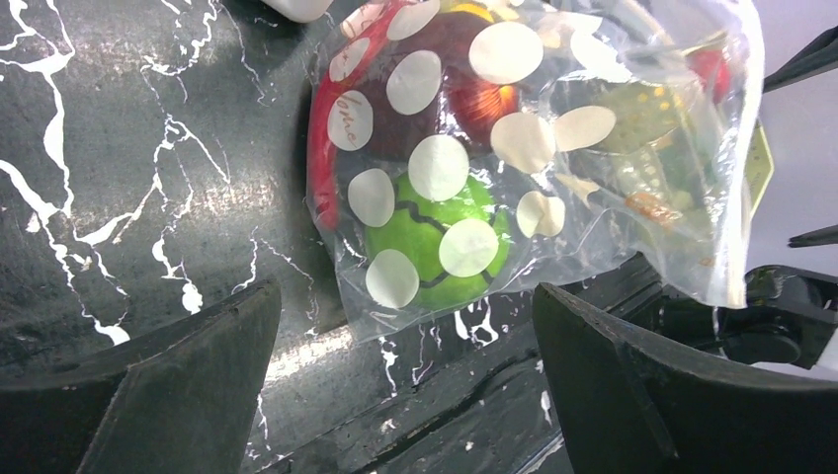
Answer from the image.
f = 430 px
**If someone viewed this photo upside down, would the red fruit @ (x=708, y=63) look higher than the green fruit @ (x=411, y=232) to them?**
no

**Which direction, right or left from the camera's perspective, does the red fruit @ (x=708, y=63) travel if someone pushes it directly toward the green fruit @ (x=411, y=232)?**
left

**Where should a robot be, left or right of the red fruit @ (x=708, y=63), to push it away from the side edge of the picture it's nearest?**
right

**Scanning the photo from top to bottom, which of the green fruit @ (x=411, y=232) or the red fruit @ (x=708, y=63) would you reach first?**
the red fruit

